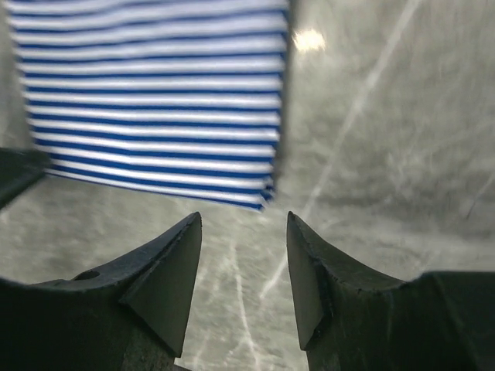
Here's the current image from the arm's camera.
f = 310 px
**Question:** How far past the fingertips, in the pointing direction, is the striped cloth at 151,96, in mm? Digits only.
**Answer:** 90

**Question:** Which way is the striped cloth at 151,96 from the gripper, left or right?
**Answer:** left

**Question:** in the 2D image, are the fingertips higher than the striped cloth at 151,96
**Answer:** no

